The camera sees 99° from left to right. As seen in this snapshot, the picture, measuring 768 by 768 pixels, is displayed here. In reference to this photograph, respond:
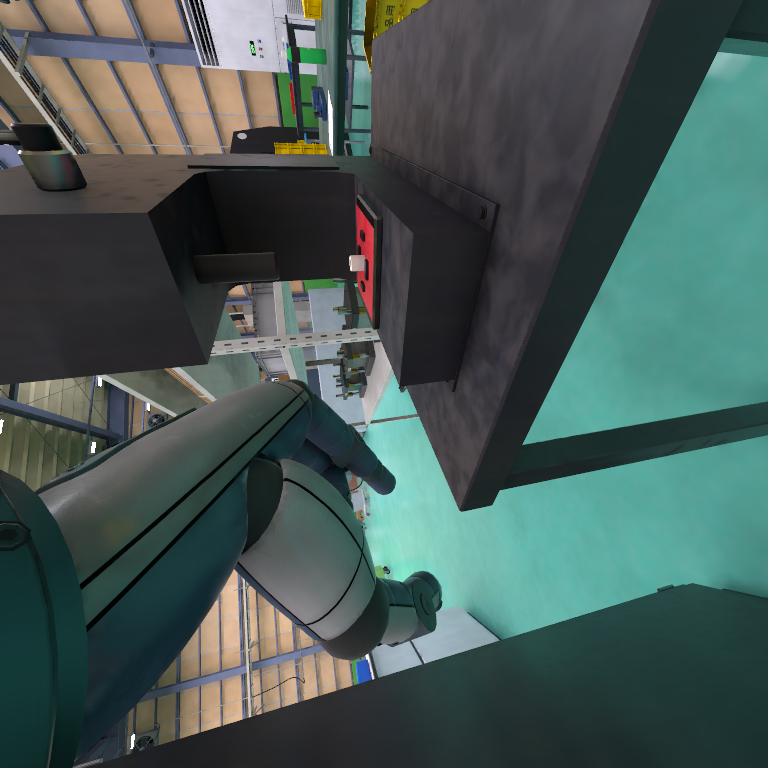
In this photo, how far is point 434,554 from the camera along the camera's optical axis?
11.686 feet

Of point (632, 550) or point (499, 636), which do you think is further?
point (499, 636)

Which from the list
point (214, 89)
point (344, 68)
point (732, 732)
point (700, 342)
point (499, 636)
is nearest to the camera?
point (732, 732)

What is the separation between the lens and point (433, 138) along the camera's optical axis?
0.45 m

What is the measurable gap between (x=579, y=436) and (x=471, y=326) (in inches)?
12.99

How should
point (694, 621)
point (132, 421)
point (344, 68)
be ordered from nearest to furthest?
point (694, 621)
point (344, 68)
point (132, 421)

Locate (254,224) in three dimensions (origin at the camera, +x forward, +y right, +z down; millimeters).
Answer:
(615, -246, -303)

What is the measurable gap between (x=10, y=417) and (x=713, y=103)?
1314.2 cm

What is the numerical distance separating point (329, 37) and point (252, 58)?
409.5 cm

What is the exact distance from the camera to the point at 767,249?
0.73 meters

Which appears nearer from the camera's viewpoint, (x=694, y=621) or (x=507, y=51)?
(x=507, y=51)

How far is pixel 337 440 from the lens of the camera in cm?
14.7

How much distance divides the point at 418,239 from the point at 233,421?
0.29 meters

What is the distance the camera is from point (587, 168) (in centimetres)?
22.1

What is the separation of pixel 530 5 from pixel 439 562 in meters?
3.87

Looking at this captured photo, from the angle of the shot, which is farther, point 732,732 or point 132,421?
point 132,421

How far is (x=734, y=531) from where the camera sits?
85.0 cm

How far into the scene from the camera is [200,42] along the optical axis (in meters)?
4.20

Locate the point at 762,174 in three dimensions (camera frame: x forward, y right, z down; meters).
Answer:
(0.720, 0.842, -0.466)

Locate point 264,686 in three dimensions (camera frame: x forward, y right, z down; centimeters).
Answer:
(1060.9, -391.8, 991.7)

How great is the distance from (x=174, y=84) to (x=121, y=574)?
25.636 feet

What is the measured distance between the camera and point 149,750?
639 millimetres

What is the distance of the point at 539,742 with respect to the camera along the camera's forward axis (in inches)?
19.19
